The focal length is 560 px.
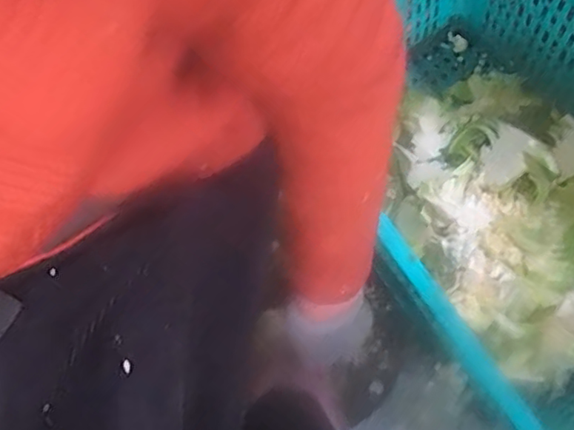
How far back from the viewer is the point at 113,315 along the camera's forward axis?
0.990 feet

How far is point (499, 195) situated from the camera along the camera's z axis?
2.289ft

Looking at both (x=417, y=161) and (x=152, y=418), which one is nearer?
(x=152, y=418)

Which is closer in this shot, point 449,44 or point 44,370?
point 44,370

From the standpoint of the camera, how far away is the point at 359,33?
278 mm

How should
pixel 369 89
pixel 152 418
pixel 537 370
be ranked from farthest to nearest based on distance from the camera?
pixel 537 370
pixel 369 89
pixel 152 418

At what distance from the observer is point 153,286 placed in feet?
1.01

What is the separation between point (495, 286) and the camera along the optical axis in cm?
63.7

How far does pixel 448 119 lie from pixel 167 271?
0.55m

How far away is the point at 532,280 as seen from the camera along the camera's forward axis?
668 millimetres

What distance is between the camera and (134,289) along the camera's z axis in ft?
1.00

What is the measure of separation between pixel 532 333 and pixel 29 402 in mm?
530

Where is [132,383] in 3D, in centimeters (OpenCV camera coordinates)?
(-7.1, 7.9, 29.4)

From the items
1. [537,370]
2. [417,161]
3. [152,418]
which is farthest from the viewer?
[417,161]

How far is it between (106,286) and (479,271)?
0.46 m

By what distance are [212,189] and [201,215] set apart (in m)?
0.02

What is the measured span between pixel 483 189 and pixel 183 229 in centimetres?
49.7

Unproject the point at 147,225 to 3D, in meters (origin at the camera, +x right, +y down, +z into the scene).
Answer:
(-0.073, 0.004, 0.316)

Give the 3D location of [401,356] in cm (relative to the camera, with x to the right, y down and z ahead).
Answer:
(14.6, 17.6, 72.3)

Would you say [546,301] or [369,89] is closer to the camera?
[369,89]

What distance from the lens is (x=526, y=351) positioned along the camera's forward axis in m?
0.64

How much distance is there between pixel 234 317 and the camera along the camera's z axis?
1.139ft

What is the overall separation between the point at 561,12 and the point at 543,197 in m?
0.23
